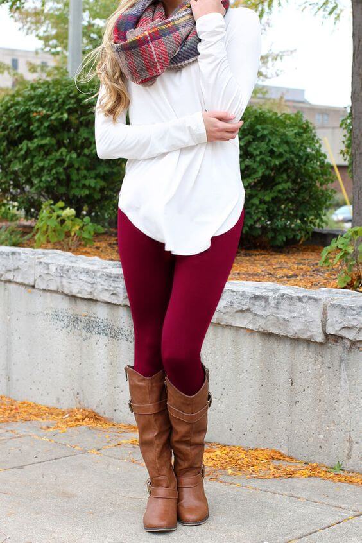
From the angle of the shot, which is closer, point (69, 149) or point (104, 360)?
point (104, 360)

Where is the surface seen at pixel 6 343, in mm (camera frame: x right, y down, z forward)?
(-1270, 520, 5113)

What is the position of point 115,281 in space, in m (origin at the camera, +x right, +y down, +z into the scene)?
(-0.40, 0.06, 4.29)

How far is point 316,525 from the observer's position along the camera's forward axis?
8.91ft

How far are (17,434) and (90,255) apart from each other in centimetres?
236

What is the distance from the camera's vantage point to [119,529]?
107 inches

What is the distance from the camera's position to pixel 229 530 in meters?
2.68

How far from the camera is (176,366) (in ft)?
8.48

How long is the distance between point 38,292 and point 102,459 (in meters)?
1.56

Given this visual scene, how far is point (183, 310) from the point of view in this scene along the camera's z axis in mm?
2531

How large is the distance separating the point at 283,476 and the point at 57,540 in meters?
1.17

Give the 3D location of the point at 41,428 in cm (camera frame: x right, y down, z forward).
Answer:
(-85, 96, 429)

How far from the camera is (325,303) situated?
3334mm

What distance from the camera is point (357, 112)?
4.96 meters

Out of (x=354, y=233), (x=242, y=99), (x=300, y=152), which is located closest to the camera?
(x=242, y=99)

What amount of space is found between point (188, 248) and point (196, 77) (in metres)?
0.62

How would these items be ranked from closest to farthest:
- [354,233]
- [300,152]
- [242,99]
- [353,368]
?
[242,99] → [353,368] → [354,233] → [300,152]

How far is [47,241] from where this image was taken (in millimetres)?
6523

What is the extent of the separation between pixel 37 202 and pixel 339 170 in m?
34.7

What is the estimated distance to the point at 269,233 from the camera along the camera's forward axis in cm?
660

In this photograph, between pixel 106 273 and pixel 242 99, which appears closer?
pixel 242 99

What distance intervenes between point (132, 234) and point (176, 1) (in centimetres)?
91
